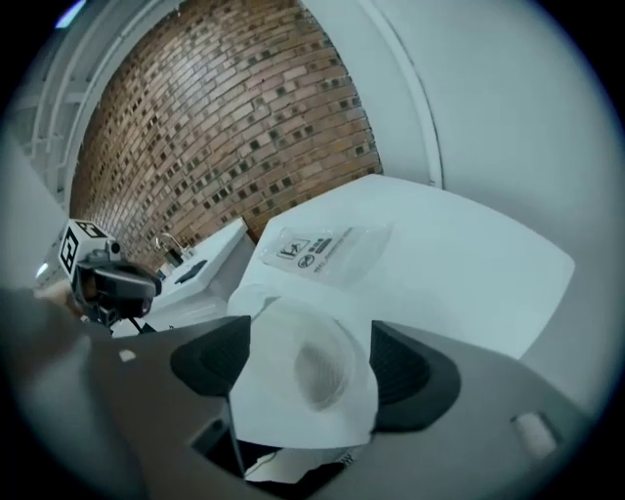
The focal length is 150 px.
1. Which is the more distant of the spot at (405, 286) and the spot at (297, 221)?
The spot at (297, 221)
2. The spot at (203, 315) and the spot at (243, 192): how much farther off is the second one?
Around 20.6 cm
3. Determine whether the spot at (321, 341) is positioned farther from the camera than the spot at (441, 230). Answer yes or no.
No
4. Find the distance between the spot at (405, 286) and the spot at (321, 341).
Around 13.0 cm
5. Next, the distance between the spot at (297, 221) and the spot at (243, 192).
Around 42.6 cm
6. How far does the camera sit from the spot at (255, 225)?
Around 85.1 cm
